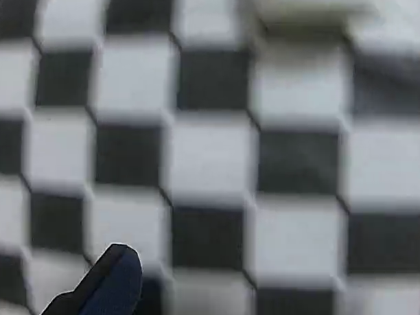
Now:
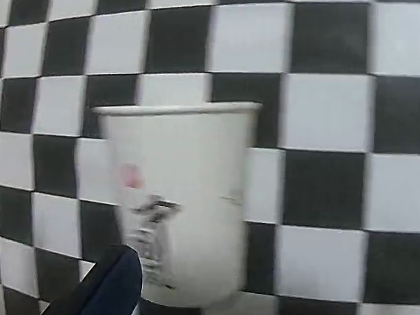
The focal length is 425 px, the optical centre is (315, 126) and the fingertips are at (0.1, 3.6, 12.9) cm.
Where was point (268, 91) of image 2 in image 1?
[231, 226]
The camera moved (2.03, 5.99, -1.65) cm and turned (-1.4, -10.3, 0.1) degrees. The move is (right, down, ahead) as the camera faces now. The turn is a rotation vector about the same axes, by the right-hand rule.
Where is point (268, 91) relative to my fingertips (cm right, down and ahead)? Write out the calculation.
Match in image 1: (231, 226)
Lens distortion: small
With the camera's turn undone = (231, 226) rotated by (1.4, 10.3, -0.1) degrees = (309, 213)
Parallax in y = 213 - 91 = 122 px
Pixels from centre = 213 - 126 = 87 px
Depth = (focal length * move down - pixels from centre * move ahead) / parallax = (425 * 5.99 - 87 * (-1.65)) / 122 = (2545.75 - (-143.55)) / 122 = 2689.3 / 122 = 22.0 cm
Right of the camera = (x - centre x) * depth / focal length = (268 - 315) * 22.0 / 425 = -2.4 cm
Down from the camera = (y - centre y) * depth / focal length = (91 - 126) * 22.0 / 425 = -1.8 cm
From the fingertips = (right, down, depth) - fingertips = (-2.4, -1.8, 22.0) - (0.1, 3.6, 12.9) = (-2.5, -5.4, 9.1) cm
Would closing now pinch that exact spot? no
